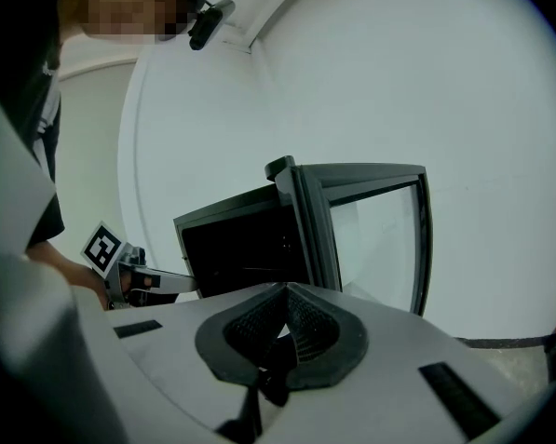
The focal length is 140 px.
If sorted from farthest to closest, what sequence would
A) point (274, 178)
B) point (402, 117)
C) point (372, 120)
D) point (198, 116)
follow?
point (198, 116) > point (372, 120) > point (402, 117) > point (274, 178)

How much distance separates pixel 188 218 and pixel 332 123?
2.639 ft

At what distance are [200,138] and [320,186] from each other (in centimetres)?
90.9

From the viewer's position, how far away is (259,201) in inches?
7.65

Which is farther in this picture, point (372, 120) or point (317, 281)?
point (372, 120)

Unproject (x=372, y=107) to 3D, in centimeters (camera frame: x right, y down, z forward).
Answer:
(43.3, -53.3, 45.7)

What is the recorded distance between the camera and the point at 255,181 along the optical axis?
90.0 centimetres

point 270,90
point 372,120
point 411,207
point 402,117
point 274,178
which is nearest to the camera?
point 274,178

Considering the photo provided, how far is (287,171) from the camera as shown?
0.372ft

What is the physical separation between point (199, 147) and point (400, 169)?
3.003 feet

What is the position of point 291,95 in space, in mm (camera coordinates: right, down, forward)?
(85, -867, 754)

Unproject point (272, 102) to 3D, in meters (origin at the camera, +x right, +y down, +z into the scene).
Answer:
(-0.056, -0.931, 0.894)

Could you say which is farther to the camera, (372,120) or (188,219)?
(372,120)

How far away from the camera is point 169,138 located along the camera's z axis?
609mm

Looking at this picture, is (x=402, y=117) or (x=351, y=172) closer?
(x=351, y=172)

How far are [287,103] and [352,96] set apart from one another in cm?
48.2

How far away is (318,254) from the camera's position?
113mm

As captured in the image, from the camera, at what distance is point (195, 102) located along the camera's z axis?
66.5cm

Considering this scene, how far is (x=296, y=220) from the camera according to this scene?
0.117m

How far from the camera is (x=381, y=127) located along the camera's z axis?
0.464 meters

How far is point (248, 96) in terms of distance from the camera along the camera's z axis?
0.868 meters

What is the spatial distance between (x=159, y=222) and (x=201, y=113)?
0.703m

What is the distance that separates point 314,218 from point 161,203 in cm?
79.9
